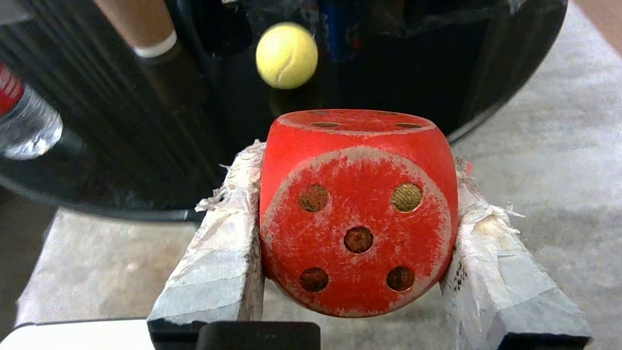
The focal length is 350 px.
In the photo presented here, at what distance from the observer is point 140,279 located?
2.472 ft

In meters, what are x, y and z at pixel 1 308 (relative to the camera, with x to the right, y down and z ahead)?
(-0.667, 0.287, 0.756)

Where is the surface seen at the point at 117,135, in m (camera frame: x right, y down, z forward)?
(-0.214, -0.043, 0.389)

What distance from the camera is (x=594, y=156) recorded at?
780 millimetres

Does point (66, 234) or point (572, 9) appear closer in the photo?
point (66, 234)

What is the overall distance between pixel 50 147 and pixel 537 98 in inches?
40.18

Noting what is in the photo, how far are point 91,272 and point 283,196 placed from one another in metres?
0.86

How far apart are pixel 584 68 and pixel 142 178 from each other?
1114 millimetres

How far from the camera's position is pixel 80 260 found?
79.6 cm

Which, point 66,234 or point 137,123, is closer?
point 137,123

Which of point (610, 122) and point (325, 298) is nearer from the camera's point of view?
point (325, 298)

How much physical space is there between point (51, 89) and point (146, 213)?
258 millimetres

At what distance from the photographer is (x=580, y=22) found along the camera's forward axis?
1.01m

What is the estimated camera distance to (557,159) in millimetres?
786

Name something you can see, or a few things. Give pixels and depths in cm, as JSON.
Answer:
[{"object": "red die", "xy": [357, 212], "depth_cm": 9.1}, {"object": "round black table", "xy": [131, 158], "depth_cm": 36.8}]

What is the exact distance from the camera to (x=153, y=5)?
1.366ft

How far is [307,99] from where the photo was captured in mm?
386

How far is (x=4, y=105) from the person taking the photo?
0.33 meters
